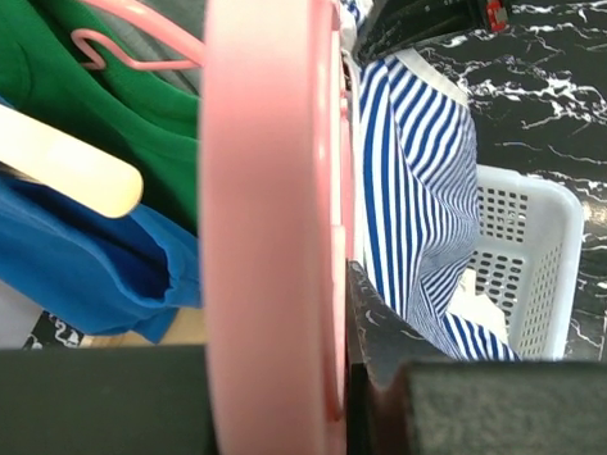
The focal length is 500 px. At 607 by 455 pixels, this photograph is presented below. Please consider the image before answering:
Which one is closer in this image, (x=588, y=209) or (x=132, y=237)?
(x=132, y=237)

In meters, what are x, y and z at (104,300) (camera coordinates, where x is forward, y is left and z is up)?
(0.553, 0.212, -0.078)

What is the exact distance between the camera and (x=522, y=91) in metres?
0.601

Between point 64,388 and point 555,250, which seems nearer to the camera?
point 64,388

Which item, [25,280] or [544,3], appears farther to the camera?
[544,3]

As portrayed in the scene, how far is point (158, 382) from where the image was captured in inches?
1.43

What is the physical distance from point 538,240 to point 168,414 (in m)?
0.507

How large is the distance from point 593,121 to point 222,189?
0.626 meters

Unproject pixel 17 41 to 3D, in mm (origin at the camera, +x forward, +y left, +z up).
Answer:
(262, 147, 96)

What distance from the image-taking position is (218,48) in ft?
0.157

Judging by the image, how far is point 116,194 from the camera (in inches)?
9.38

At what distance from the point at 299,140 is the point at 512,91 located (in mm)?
641

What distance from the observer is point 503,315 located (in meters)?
0.498

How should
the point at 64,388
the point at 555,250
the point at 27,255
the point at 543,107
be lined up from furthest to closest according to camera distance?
the point at 543,107, the point at 27,255, the point at 555,250, the point at 64,388

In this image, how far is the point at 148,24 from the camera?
0.240 metres

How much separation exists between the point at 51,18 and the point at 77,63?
0.089ft

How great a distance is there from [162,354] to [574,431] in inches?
1.11

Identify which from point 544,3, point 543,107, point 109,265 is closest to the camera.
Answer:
point 109,265

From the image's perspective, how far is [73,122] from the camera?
0.337m

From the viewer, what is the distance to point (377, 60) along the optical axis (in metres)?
0.326

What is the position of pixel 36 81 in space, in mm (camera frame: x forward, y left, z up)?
(297, 155, 86)

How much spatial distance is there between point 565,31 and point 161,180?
54.9 centimetres

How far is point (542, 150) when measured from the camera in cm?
56.2
